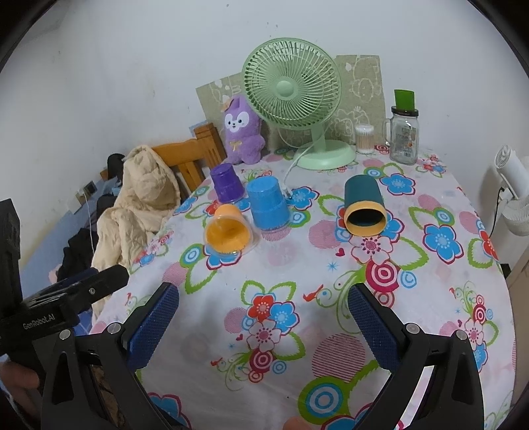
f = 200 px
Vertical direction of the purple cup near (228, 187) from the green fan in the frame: down
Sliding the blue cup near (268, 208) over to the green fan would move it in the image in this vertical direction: up.
